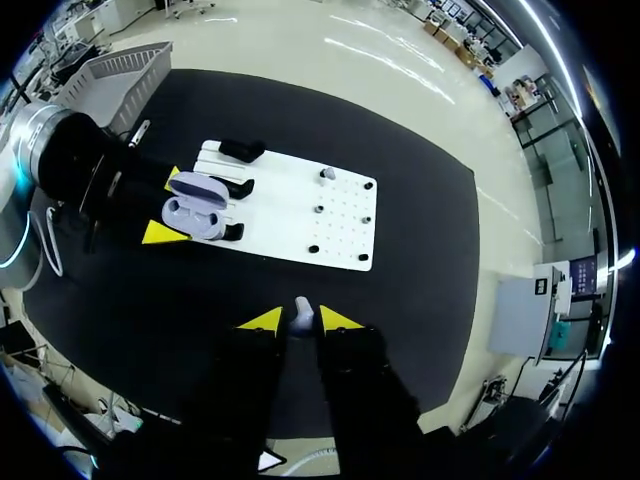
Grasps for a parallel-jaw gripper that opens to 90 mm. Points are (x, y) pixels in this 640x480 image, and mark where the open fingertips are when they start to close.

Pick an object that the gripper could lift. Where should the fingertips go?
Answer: [[214, 152], [270, 157]]

